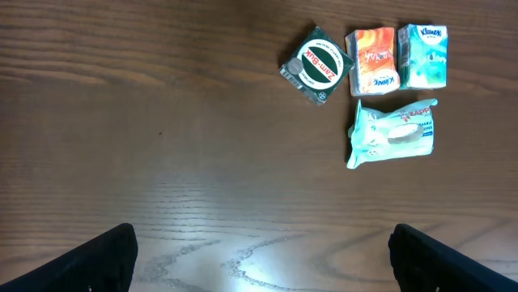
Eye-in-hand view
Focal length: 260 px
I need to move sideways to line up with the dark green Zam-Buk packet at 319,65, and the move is 66 mm to the right.
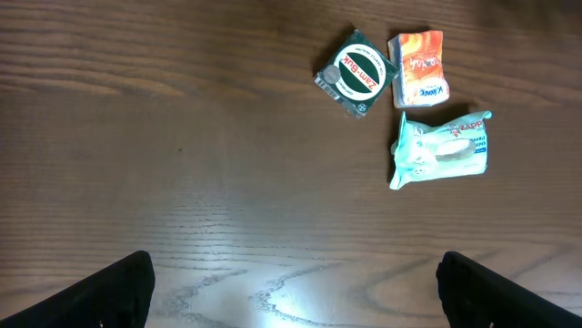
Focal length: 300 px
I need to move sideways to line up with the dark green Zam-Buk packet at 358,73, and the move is 66 mm to the right.
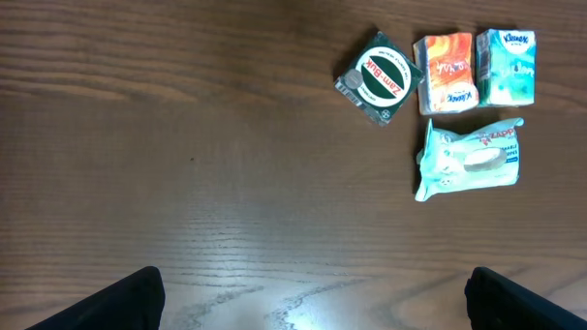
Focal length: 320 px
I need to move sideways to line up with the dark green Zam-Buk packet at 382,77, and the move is 66 mm to the right.
